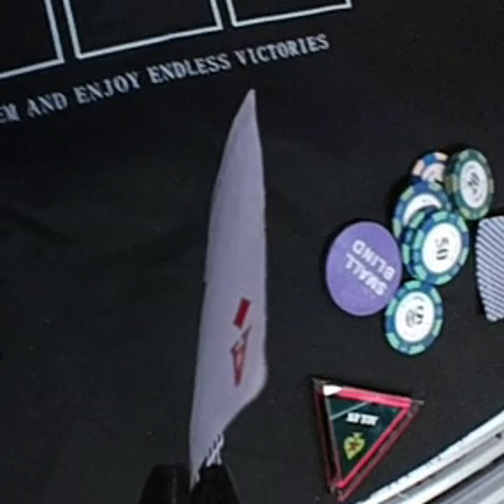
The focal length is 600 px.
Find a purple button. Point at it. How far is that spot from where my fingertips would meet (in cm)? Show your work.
Where the fingertips would meet: at (189, 487), depth ≈ 9.4 cm
Purple button: at (362, 262), depth ≈ 28.6 cm
Forward = object depth − fingertip depth = 28.6 − 9.4 = 19.2 cm
Right of the fingertips ≈ 8.6 cm
Down from the fingertips ≈ -1.4 cm
Distance = √(forward² + right² + down²) = √(19.2² + 8.6² + (-1.4)²) = 21.1 cm
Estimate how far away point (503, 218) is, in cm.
31.8
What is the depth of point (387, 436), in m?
0.283
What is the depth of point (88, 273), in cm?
24.3
